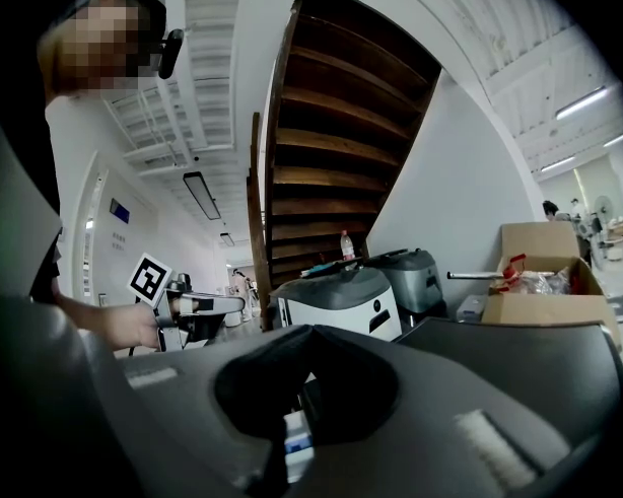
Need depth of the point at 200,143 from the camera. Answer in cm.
103.5 cm
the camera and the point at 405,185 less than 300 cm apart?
Yes
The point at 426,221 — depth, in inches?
48.5 in
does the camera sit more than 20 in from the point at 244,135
Yes
